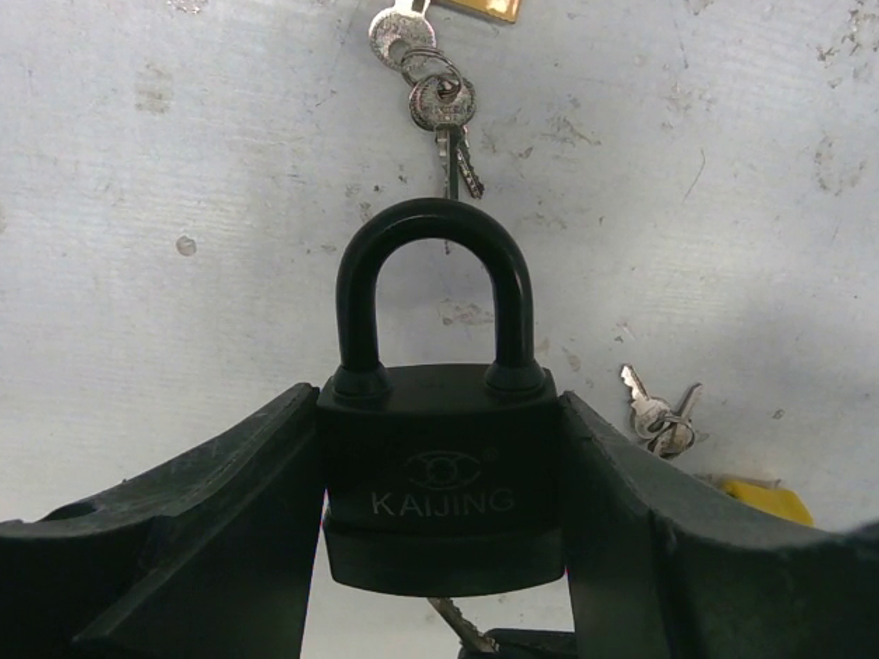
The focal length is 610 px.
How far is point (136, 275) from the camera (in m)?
0.209
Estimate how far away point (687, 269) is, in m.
0.239
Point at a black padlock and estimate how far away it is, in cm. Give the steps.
Location: (439, 440)
Edges: (432, 199), (443, 594)
Size in the image = √((443 - 432)² + (594 - 199)²) = 395 px
True size ≈ 8.6 cm
Depth = focal length · true size / size in the image = 610 · 8.6 / 395 = 13.3 cm
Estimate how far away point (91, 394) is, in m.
0.226
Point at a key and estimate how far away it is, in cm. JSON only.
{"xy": [398, 31], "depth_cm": 18.3}
